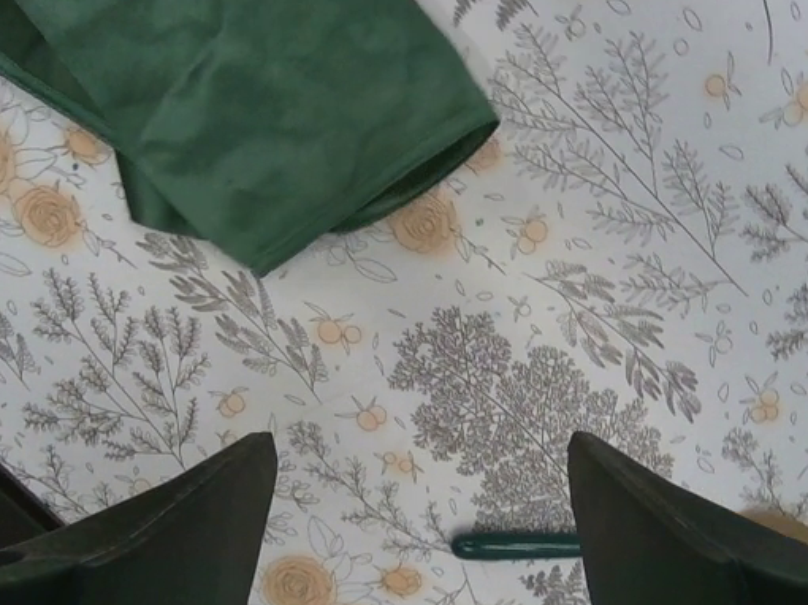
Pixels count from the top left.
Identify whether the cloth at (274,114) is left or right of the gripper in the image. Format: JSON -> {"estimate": "left"}
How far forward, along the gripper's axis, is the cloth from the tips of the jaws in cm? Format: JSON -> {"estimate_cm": 17.6}
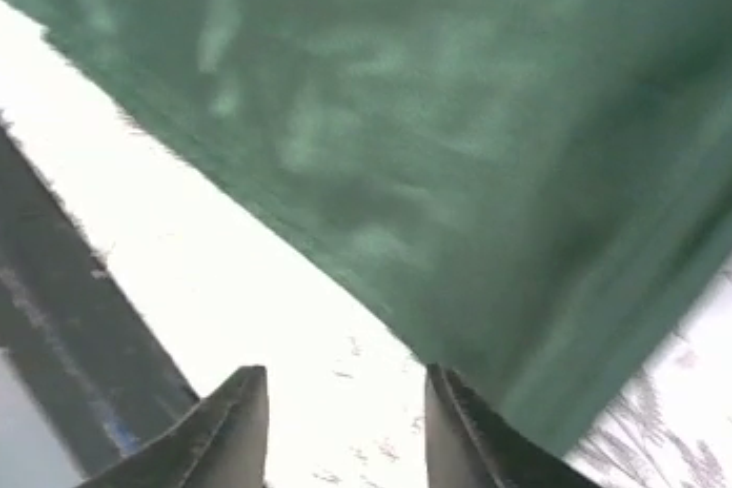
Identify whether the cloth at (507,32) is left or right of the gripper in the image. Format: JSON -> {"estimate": "right"}
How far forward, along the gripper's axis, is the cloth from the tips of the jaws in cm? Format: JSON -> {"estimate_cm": 8.6}
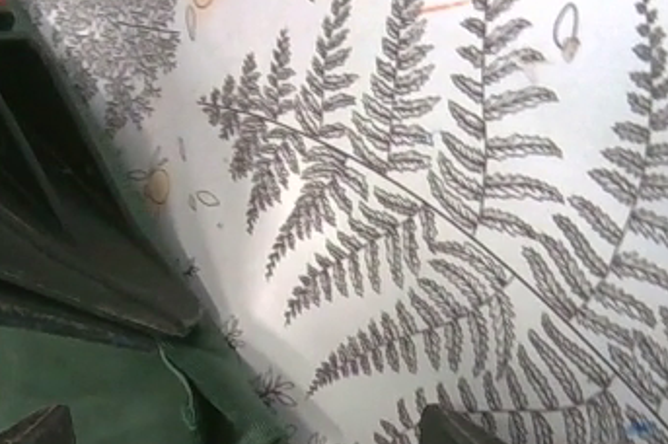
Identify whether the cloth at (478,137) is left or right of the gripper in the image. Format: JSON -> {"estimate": "right"}
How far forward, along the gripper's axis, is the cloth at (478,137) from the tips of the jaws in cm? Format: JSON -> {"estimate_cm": 3.9}
